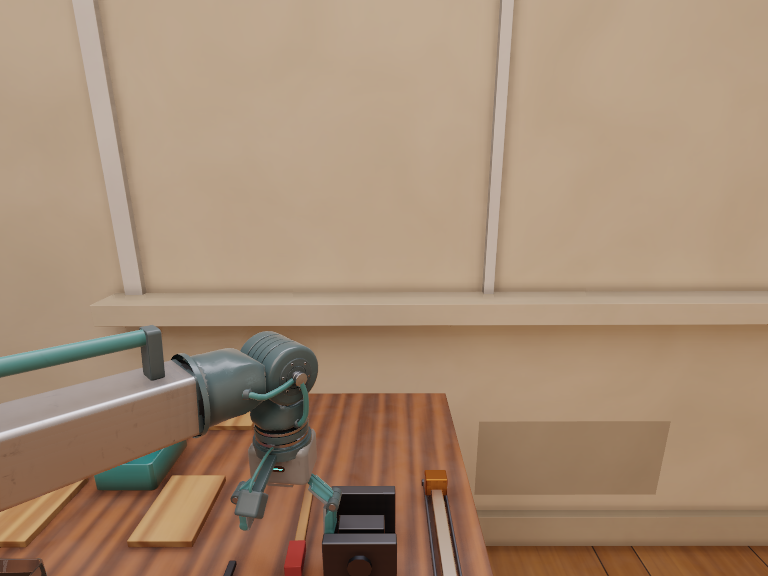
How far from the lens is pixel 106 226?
45.62 inches

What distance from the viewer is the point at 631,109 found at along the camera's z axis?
1.073 meters

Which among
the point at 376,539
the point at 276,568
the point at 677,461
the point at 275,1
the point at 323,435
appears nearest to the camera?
the point at 376,539

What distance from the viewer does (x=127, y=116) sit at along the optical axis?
1081 mm

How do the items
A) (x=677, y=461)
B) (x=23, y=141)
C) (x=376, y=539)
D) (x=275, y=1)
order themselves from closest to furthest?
(x=376, y=539)
(x=275, y=1)
(x=23, y=141)
(x=677, y=461)

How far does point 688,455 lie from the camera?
135.5 centimetres

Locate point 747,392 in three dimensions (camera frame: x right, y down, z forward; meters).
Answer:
(1.107, 0.318, 1.292)

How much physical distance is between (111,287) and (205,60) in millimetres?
671

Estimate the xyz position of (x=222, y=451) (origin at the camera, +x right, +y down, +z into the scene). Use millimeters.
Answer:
(-298, 302, 784)

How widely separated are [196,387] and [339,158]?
2.755 ft

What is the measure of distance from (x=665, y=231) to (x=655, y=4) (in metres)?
0.554

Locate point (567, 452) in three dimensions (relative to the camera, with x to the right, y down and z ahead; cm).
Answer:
(58.5, 52.5, 135.3)

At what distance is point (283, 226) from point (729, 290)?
126.6 centimetres

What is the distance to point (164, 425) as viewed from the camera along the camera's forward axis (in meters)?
0.373

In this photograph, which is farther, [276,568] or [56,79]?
[56,79]

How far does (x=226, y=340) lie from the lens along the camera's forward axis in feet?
4.103

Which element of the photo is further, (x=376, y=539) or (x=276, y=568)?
(x=276, y=568)

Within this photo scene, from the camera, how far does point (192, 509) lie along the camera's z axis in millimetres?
636

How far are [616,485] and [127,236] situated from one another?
1.669 meters

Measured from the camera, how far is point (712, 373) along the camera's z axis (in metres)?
1.275

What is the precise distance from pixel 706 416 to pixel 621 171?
823 millimetres

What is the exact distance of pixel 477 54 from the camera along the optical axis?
103.9cm

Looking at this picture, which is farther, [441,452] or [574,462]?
[574,462]
